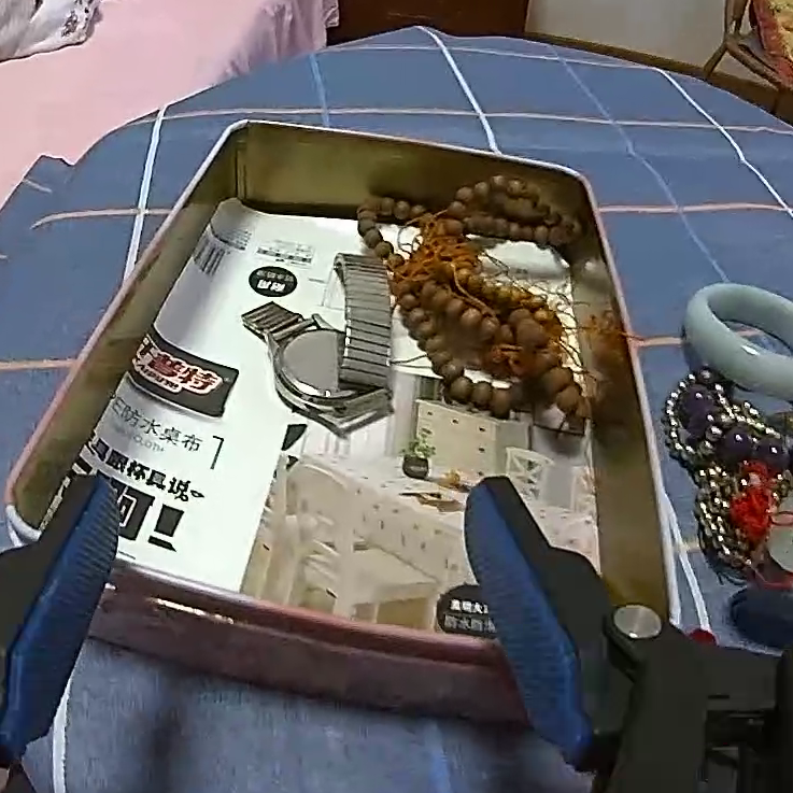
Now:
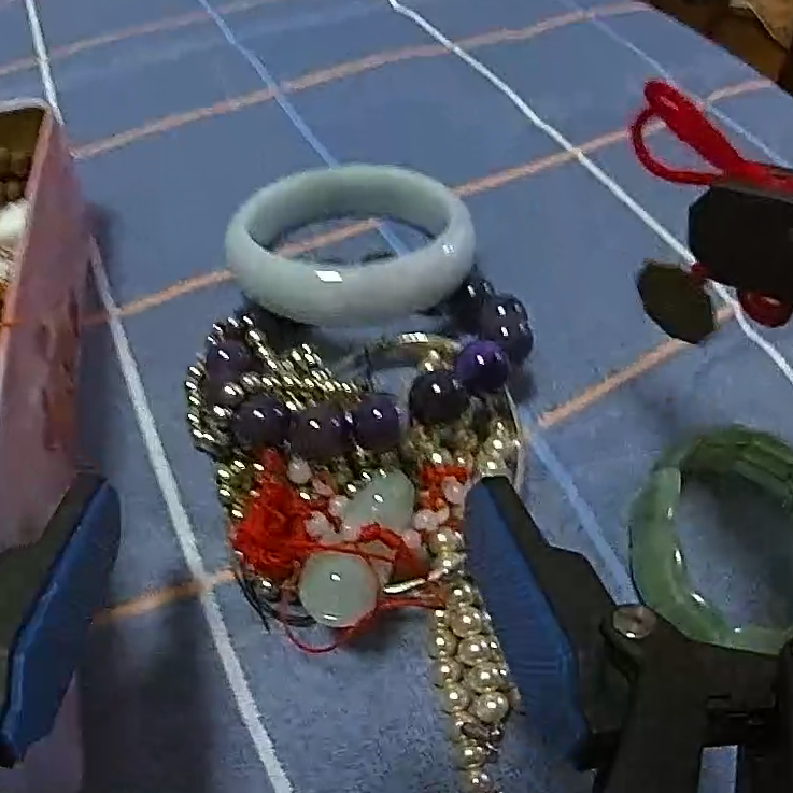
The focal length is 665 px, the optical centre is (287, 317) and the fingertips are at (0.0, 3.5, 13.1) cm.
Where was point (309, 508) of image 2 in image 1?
[770, 502]
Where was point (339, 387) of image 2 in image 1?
[773, 434]
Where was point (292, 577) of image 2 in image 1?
[764, 539]
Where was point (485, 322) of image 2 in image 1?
out of view
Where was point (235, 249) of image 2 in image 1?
[702, 326]
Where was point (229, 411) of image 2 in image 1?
[716, 434]
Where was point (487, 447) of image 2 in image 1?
out of view
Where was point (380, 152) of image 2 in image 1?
[752, 279]
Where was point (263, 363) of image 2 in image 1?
[724, 407]
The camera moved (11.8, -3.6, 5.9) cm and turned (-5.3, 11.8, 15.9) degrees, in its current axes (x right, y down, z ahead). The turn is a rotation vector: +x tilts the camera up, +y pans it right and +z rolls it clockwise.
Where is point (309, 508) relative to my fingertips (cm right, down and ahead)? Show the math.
In image 1: (770, 502)
Lens distortion: too large to triangulate
Depth ~ 13.5 cm
Right of the camera = (x - centre x) * depth / focal length = (309 - 287) * 13.5 / 665 = 0.4 cm
Down from the camera = (y - centre y) * depth / focal length = (508 - 317) * 13.5 / 665 = 3.9 cm
Offset = (right, down, depth) - fingertips = (0.4, 3.9, 13.5) - (0.0, 3.5, 13.1) = (0.4, 0.4, 0.4) cm
Between the fingers? yes
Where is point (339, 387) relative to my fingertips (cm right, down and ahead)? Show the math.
In image 1: (773, 434)
Lens distortion: too large to triangulate
Depth ~ 15.6 cm
Right of the camera = (x - centre x) * depth / focal length = (339 - 287) * 15.6 / 665 = 1.2 cm
Down from the camera = (y - centre y) * depth / focal length = (387 - 317) * 15.6 / 665 = 1.6 cm
Offset = (right, down, depth) - fingertips = (1.2, 1.6, 15.6) - (0.0, 3.5, 13.1) = (1.2, -1.9, 2.5) cm
Between the fingers? no
